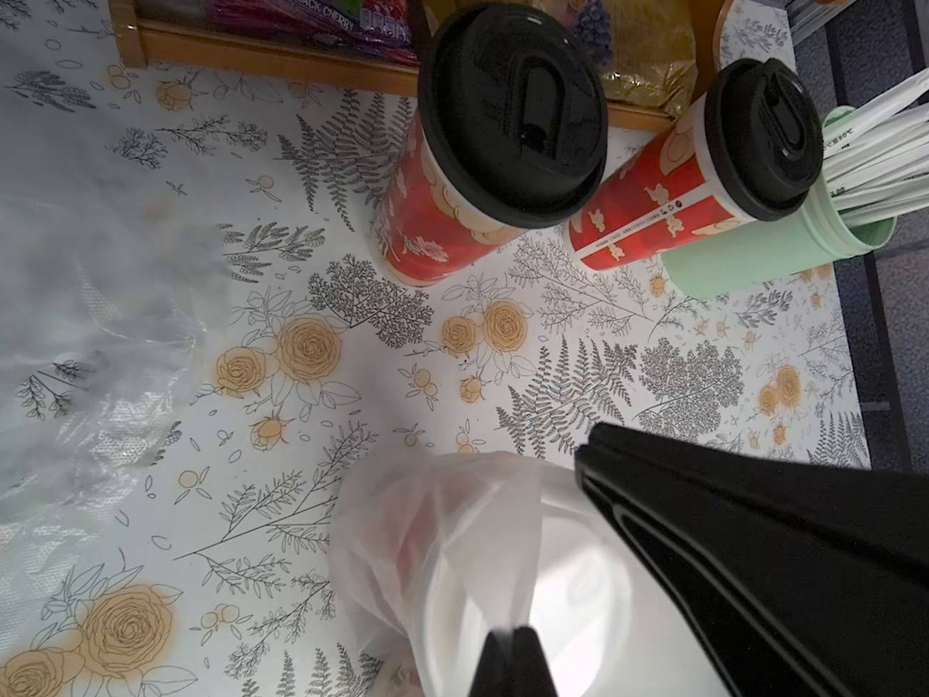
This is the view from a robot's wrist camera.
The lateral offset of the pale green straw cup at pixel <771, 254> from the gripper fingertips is 21.8cm to the right.
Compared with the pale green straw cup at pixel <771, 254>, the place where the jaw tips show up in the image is lower.
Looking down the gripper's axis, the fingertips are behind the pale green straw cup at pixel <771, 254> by 33.0cm.
